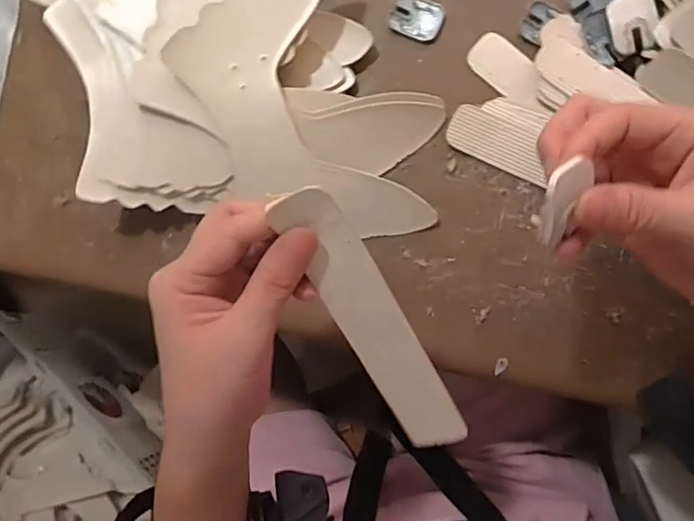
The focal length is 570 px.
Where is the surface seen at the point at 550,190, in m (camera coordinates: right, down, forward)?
(0.085, -0.029, 0.235)

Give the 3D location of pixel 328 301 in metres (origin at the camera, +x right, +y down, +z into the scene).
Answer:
(-0.010, 0.021, 0.289)

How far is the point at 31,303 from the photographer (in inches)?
44.86

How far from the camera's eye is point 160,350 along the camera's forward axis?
27.2 centimetres

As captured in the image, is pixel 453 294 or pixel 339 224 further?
pixel 453 294

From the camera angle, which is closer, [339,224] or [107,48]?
[339,224]

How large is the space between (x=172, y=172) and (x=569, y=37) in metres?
0.301

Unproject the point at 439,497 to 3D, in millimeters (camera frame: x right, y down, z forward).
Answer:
(87, 224, 535)

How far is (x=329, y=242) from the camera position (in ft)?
0.876

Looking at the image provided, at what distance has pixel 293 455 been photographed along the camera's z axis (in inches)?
25.07

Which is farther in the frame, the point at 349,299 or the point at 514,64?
the point at 514,64

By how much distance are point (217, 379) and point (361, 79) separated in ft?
0.881

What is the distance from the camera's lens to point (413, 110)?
41.5 centimetres

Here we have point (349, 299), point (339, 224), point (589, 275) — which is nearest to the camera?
point (339, 224)

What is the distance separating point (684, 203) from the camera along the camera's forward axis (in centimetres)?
23.9

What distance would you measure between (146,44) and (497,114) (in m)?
0.256

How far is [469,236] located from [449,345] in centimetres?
8.2

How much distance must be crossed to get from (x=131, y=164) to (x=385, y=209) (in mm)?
189

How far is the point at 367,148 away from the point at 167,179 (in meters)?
0.149

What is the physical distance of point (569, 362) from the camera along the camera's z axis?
1.330ft

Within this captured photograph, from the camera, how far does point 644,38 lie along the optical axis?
1.276 feet

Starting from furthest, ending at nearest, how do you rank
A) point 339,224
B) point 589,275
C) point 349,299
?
point 589,275 → point 349,299 → point 339,224

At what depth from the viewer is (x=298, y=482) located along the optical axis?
338 mm
